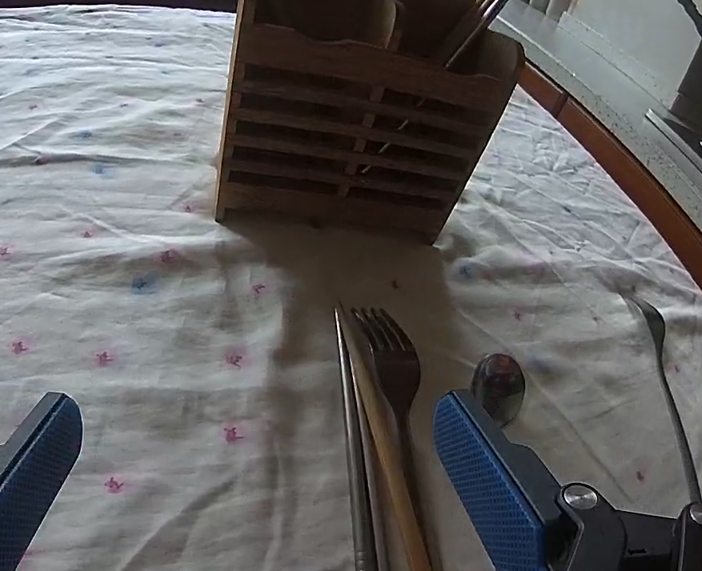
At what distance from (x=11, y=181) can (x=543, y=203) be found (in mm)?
404

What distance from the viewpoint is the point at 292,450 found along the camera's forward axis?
19.3cm

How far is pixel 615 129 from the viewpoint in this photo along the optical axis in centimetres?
56.6

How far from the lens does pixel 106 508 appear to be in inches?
5.90

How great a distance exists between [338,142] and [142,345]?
14.1 cm

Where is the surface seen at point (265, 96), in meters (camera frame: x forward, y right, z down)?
(0.223, -0.039, -0.091)

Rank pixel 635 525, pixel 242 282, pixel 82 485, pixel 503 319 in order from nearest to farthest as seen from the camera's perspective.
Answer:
pixel 635 525 → pixel 82 485 → pixel 242 282 → pixel 503 319

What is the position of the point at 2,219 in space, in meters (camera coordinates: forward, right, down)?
(0.217, -0.185, -0.034)

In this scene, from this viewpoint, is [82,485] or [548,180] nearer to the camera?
[82,485]

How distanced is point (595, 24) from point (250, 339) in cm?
106.4

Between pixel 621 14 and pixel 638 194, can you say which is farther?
pixel 621 14

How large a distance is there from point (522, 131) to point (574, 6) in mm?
747

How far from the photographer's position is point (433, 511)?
0.194 metres

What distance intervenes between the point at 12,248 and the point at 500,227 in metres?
0.319

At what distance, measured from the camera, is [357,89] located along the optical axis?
0.228m

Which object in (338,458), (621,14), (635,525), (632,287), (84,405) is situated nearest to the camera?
(635,525)

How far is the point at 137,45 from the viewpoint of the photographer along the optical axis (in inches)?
15.65

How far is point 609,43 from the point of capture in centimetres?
85.7

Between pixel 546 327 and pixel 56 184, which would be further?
pixel 546 327

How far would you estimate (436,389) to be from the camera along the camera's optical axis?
9.39 inches

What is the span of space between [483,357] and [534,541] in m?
0.196

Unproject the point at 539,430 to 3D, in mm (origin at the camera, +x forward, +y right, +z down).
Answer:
(241, 102, 75)

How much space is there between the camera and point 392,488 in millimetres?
194
